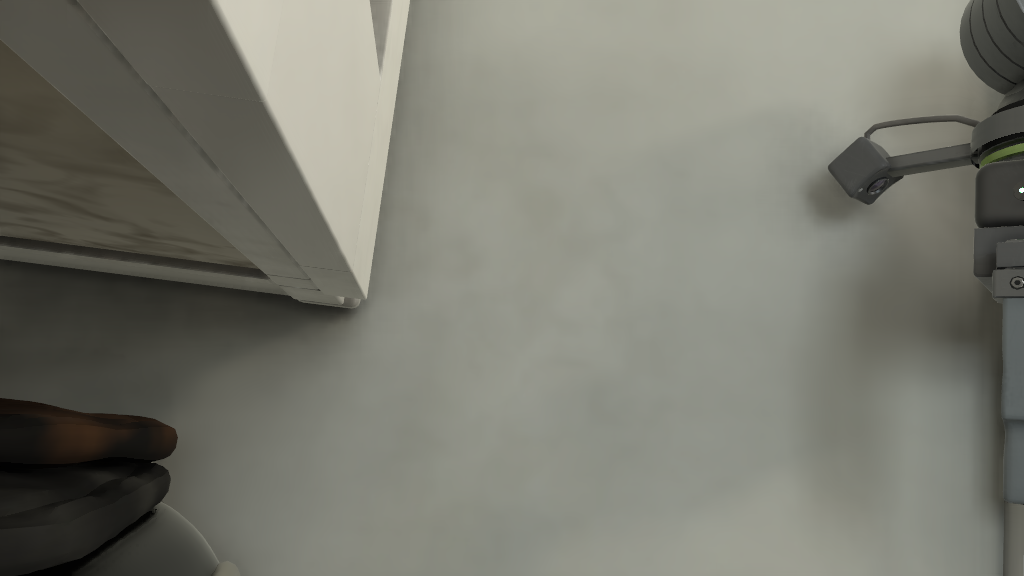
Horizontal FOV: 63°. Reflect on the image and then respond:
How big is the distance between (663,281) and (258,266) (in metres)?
0.216

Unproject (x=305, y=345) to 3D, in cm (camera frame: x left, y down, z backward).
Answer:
(10.4, 2.9, -41.7)

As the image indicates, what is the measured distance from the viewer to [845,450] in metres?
0.437

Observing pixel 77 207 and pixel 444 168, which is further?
pixel 444 168

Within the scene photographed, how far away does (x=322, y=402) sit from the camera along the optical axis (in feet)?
1.357

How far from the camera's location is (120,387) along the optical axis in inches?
15.94

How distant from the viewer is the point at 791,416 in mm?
437

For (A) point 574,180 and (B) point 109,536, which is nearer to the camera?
(B) point 109,536

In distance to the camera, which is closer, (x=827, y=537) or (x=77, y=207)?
(x=77, y=207)

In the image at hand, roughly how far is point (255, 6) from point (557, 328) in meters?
0.324

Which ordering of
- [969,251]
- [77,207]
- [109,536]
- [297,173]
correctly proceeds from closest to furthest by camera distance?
[297,173] → [109,536] → [77,207] → [969,251]

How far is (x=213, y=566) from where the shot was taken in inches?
11.15

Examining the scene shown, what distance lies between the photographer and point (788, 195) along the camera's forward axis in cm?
45.6

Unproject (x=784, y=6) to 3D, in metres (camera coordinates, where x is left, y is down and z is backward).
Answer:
(-0.155, -0.160, -0.473)

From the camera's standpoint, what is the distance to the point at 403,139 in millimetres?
438

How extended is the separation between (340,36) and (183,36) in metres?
0.091

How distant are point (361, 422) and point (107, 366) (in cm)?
12.6

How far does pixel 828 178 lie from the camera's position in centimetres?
46.0

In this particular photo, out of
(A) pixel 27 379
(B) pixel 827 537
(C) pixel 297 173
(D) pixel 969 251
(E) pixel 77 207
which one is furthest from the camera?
(D) pixel 969 251

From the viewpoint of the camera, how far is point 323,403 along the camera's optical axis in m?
0.414

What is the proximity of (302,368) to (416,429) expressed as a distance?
0.212 feet

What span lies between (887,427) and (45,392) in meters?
0.427

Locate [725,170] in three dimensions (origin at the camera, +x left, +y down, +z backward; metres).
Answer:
(-0.117, -0.064, -0.454)
